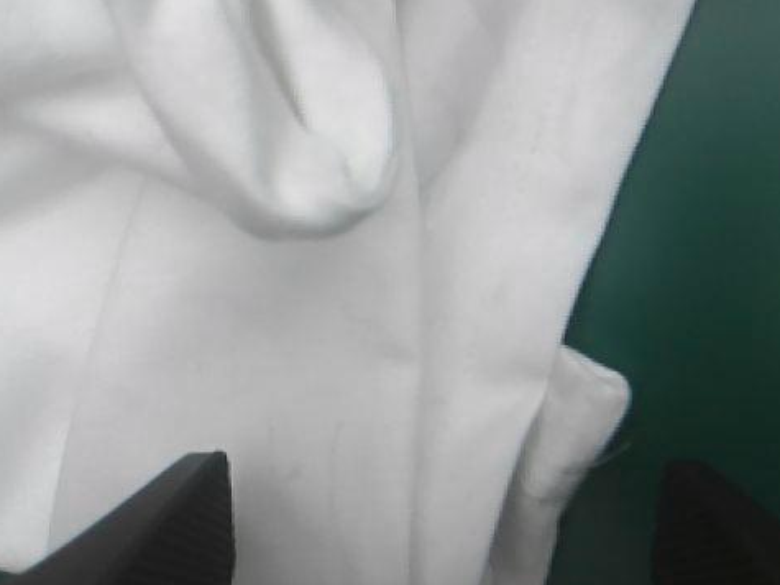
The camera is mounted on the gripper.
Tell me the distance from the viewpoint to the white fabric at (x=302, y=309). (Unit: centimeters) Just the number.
14.9

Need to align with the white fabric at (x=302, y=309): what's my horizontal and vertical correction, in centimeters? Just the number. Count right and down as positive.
(-2.6, -1.9)

